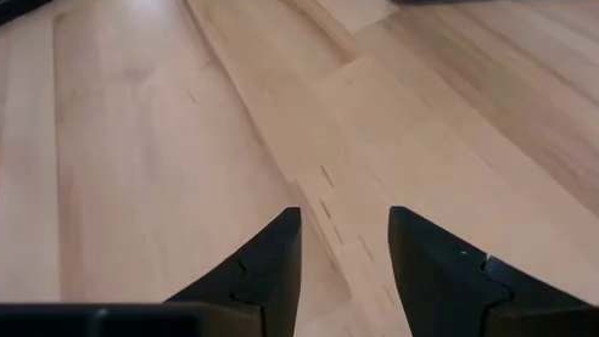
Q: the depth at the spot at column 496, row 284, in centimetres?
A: approx. 6.5 centimetres
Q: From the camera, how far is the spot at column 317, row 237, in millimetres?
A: approx. 198 millimetres
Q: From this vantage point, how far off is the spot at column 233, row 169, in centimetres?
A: approx. 23.8 centimetres
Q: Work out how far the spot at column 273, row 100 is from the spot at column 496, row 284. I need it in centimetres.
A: approx. 21.5 centimetres
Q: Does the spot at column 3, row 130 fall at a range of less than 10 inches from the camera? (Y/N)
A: N
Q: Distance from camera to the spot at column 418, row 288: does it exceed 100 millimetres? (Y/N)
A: N
